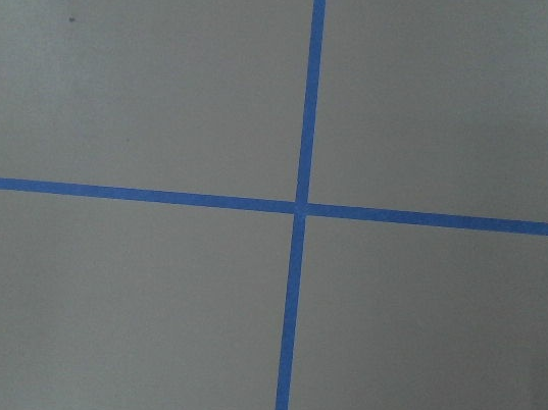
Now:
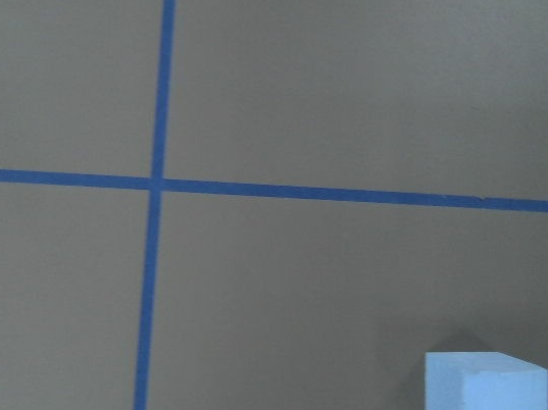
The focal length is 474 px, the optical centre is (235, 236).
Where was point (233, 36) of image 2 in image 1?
[383, 61]
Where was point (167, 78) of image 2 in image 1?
[316, 103]
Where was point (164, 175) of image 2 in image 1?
[309, 200]
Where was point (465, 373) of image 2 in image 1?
out of view
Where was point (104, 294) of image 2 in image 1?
[247, 314]
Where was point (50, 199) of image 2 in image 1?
[199, 220]
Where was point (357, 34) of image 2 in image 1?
[516, 56]
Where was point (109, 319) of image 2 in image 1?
[251, 340]
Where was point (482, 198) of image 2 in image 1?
out of view
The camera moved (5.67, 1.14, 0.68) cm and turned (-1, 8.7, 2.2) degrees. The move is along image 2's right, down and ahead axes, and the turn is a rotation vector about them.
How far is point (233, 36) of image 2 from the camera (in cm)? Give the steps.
In image 1: (383, 61)
Lens distortion: small
Without the rotation = (383, 61) rotated by (1, -8.7, -2.2) degrees = (301, 54)
Disparity in x = 301 - 233 = 68 px
Pixels from centre = 301 - 235 = 66 px
Depth = (focal length × move right - pixels from centre × move ahead) / disparity = (474 × 5.67 - 66 × 0.68) / 68 = (2687.58 - 44.88) / 68 = 2642.7 / 68 = 38.9 cm
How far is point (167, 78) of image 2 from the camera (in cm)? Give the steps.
In image 1: (316, 103)
Lens distortion: small
Without the rotation = (316, 103) rotated by (1, -8.7, -2.2) degrees = (238, 94)
Disparity in x = 238 - 167 = 71 px
Pixels from centre = 238 - 235 = 3 px
Depth = (focal length × move right - pixels from centre × move ahead) / disparity = (474 × 5.67 - 3 × 0.68) / 71 = (2687.58 - 2.04) / 71 = 2685.54 / 71 = 37.8 cm
